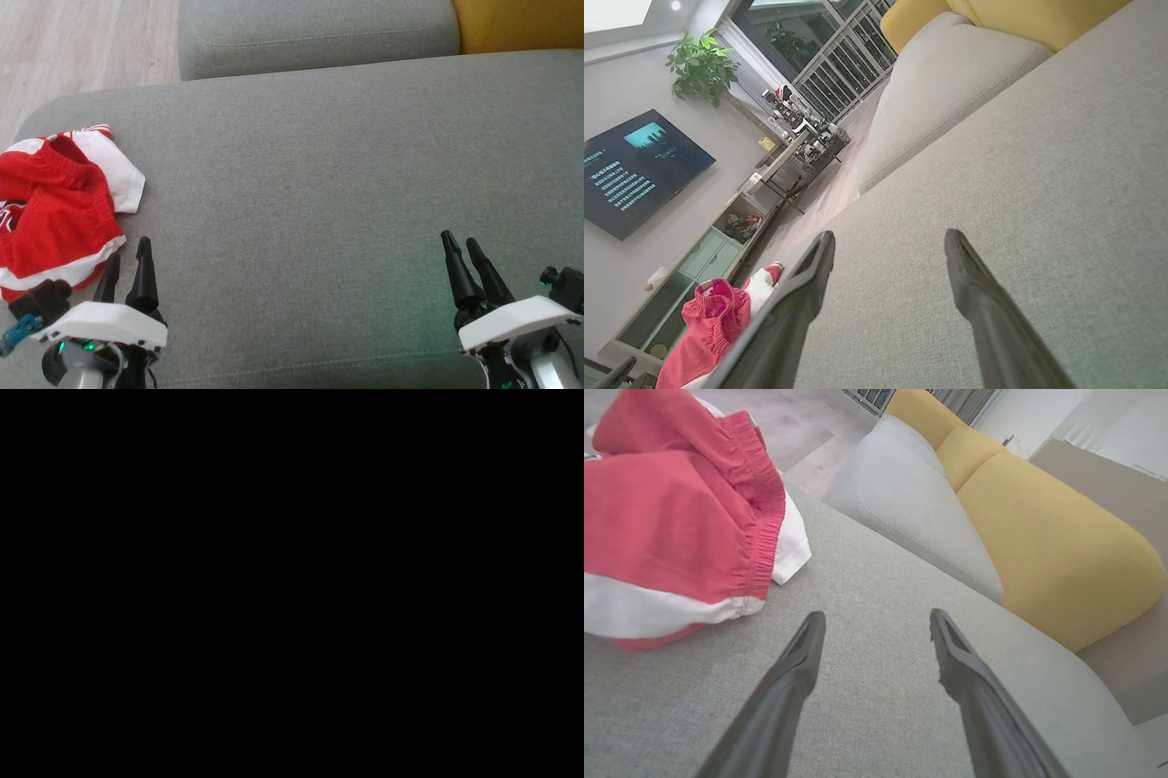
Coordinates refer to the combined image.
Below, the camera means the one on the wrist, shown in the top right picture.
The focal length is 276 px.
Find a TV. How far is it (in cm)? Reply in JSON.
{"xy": [620, 170], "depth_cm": 210.7}
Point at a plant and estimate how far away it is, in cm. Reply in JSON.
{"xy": [702, 67], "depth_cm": 314.2}
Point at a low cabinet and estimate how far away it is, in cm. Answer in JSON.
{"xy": [697, 265], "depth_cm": 197.7}
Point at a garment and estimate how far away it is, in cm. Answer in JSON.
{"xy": [708, 320], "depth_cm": 42.5}
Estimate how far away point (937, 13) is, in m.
2.282
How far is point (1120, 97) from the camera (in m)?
0.229
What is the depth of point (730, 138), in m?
3.162
